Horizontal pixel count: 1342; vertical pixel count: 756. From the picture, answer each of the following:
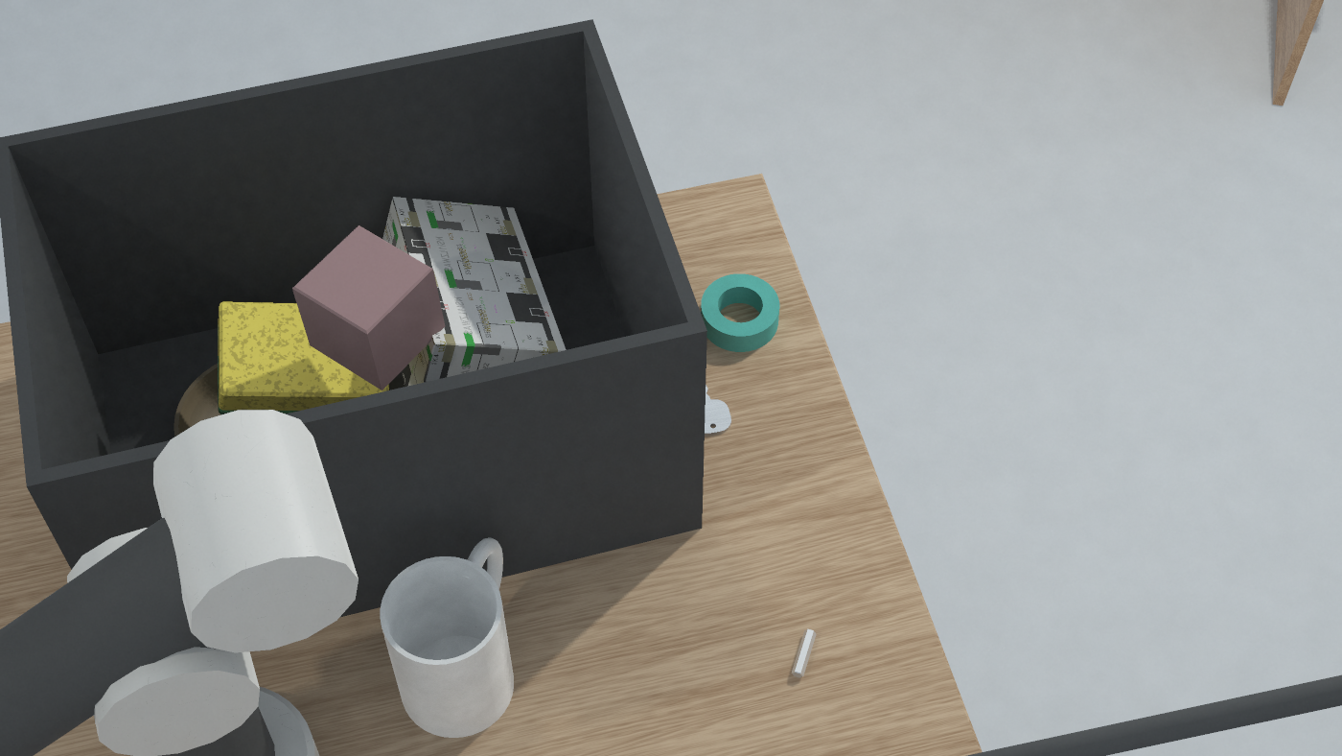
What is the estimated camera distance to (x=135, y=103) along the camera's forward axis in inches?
98.30

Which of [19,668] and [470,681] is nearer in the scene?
[19,668]

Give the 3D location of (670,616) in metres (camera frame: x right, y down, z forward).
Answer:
(0.000, 0.154, 1.192)

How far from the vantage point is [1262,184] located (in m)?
2.413

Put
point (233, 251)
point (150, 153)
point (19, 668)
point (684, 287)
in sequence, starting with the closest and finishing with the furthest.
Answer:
point (19, 668), point (684, 287), point (150, 153), point (233, 251)

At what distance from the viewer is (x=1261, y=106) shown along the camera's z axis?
98.15 inches

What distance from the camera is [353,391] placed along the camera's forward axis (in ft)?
3.878

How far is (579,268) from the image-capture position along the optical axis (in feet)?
4.438

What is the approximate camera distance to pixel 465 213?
1.264 metres

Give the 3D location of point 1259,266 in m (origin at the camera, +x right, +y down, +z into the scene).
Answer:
(0.742, -0.141, 2.335)

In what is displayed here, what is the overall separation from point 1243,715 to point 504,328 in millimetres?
559

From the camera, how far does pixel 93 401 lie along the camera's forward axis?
1.236 metres

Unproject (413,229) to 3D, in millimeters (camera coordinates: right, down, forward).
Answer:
(-171, -98, 1229)

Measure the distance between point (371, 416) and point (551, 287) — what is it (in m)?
0.338

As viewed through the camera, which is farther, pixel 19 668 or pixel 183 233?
pixel 183 233

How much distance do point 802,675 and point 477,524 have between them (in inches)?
8.86

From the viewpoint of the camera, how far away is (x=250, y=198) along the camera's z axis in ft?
4.019

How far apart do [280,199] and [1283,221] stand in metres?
1.553

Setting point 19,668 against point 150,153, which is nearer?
point 19,668

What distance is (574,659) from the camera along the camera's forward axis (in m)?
1.174

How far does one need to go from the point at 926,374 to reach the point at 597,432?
1191 mm

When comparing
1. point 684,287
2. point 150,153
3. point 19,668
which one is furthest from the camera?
point 150,153

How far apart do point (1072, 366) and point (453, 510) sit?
1282 mm
